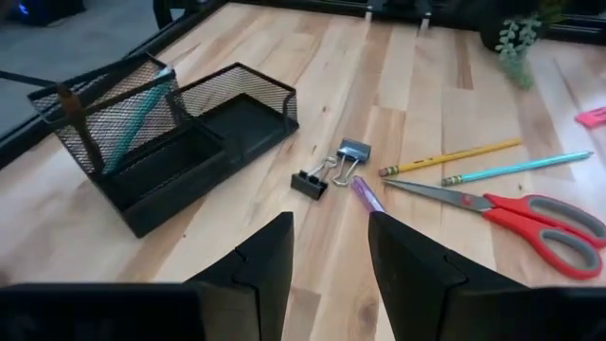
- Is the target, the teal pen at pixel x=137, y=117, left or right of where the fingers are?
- left
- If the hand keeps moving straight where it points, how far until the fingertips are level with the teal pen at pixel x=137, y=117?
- ~16.7 cm
